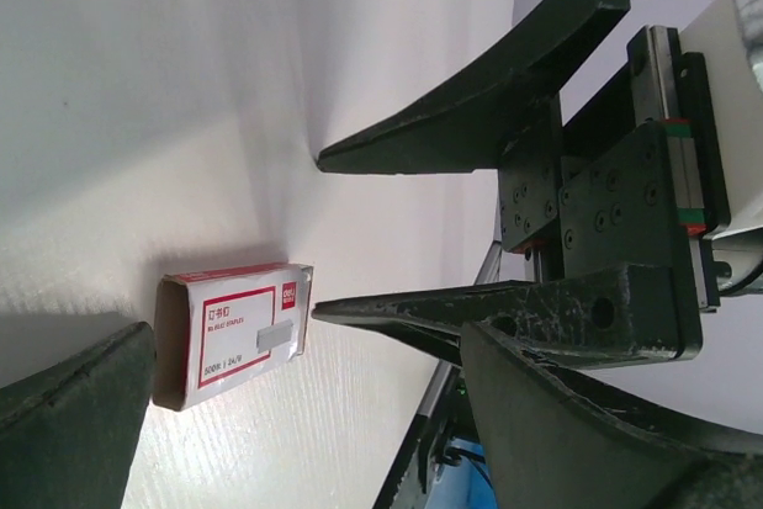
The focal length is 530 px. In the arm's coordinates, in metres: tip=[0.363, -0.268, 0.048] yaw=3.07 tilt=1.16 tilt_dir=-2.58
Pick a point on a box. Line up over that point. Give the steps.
Box: at (229, 311)
Spot straight below the gripper: (216, 314)
Error right in the image ≈ 0.007 m
Error up in the image ≈ -0.001 m
Image right, in the arm's axes = (cos(yaw), sin(yaw)) = (cos(3.07), sin(3.07)) = (-0.997, 0.072)
Image up, in the arm's axes = (-sin(yaw), cos(yaw)) = (-0.072, -0.997)
Move = error right × image right + error up × image up = 0.007 × (-0.997, 0.072) + (-0.001) × (-0.072, -0.997) = (-0.007, 0.002) m
New position = tip + move = (0.363, -0.268) + (-0.007, 0.002) = (0.356, -0.266) m
Distance to move = √((-0.007)² + 0.002²) = 0.007 m
Lined up to begin with (within 0.02 m)? 0.007 < 0.02, so yes
